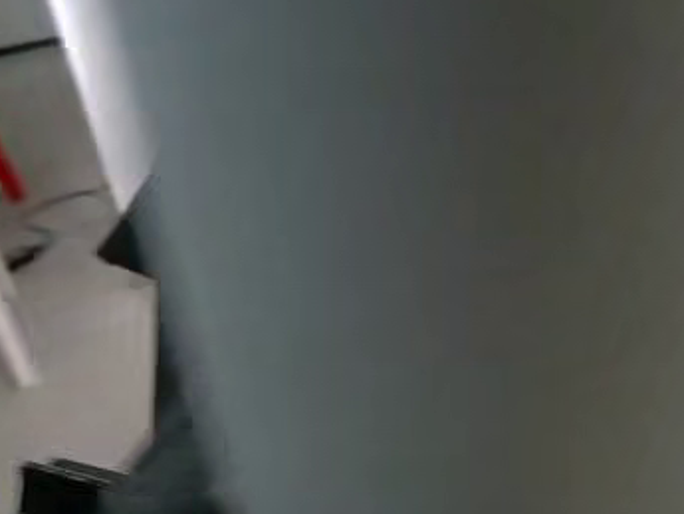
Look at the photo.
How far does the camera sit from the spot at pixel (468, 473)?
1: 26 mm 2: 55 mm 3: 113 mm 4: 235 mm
2
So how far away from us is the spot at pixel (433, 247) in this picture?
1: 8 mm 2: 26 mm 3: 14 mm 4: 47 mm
4
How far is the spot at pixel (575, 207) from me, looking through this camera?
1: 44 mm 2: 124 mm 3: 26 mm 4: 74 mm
1
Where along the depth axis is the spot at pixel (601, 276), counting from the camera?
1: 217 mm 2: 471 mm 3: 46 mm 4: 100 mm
3
